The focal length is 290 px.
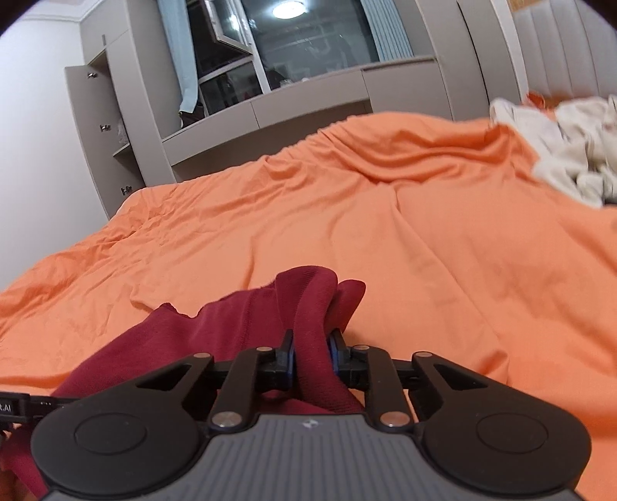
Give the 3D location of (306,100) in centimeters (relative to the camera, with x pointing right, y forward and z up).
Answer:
(-3.2, 144.1, 97.3)

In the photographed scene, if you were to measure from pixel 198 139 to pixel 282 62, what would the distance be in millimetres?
1146

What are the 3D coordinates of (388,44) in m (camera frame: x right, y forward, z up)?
(0.548, 1.519, 1.609)

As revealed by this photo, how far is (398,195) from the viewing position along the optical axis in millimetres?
451

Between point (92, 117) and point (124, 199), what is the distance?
0.748 metres

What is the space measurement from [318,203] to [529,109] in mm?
703

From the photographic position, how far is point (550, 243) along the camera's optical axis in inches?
7.93

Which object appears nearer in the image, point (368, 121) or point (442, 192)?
point (442, 192)

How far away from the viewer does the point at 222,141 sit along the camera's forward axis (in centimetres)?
160.5

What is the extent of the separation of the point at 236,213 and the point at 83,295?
1.535 feet

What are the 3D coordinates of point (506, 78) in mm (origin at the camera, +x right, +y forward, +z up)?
(1198, 1152, 1176)

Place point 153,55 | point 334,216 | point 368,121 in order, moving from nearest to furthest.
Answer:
point 334,216
point 368,121
point 153,55

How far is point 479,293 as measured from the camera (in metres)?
0.223

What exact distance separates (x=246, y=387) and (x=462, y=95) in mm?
1850

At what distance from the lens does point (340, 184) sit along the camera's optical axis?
2.186ft

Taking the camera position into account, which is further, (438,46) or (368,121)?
(438,46)

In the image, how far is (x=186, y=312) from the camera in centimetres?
34.6

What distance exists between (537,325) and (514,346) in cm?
3.6

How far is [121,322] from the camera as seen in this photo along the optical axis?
15.93 inches

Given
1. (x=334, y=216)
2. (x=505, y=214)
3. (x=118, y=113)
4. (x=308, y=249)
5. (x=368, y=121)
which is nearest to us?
(x=505, y=214)

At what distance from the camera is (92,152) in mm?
1514

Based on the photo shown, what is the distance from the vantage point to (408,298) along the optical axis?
261 millimetres

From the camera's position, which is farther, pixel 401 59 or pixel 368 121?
pixel 401 59
